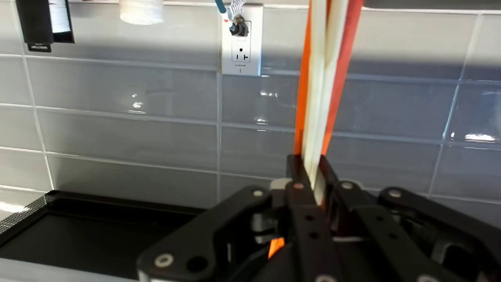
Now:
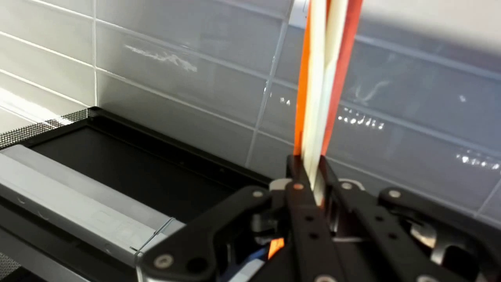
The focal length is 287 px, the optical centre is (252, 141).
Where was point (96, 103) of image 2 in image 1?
[53, 187]
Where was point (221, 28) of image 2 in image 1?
[162, 89]
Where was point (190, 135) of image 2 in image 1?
[157, 193]
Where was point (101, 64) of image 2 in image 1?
[50, 147]
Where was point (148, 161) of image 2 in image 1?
[120, 231]
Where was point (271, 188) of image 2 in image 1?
on the gripper
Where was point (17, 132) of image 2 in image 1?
out of view
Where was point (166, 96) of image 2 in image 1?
[124, 162]
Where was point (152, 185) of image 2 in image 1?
[130, 255]
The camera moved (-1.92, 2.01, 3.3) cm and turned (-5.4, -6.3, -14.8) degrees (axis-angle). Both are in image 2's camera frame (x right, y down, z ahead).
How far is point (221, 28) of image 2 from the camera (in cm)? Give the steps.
In image 1: (162, 89)
Lens distortion: small
With the camera's turn undone = (162, 89) rotated by (5.4, 6.3, 14.8) degrees = (213, 45)
Disparity in y = 45 - 28 = 17 px
Pixels from centre = 45 - 141 = -96 px
Depth = (focal length * move down - pixels from centre * move ahead) / disparity = (287 * 2.01 - (-96) * 3.3) / 17 = (576.87 - (-316.8)) / 17 = 893.67 / 17 = 52.6 cm
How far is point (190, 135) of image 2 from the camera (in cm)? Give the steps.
In image 1: (157, 193)
Lens distortion: small
With the camera's turn undone = (157, 193) rotated by (5.4, 6.3, 14.8) degrees = (185, 144)
Disparity in y = 144 - 135 = 9 px, too small to triangulate
Depth by eye: about 63.4 cm
